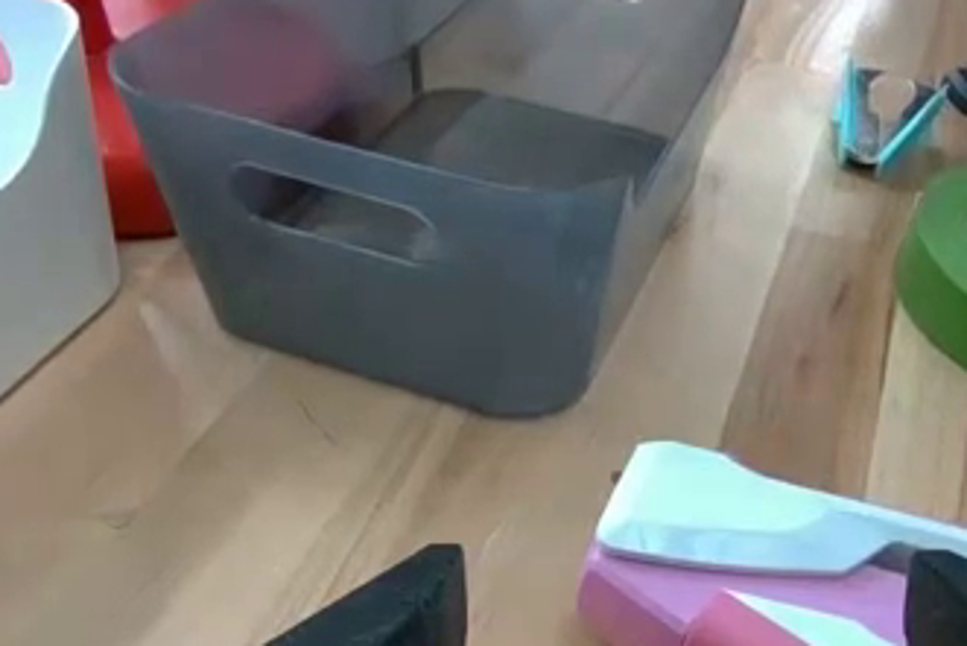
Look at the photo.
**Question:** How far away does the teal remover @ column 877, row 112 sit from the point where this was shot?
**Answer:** 437 mm

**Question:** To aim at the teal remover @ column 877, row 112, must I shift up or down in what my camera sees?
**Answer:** up

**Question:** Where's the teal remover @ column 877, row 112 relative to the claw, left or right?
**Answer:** right

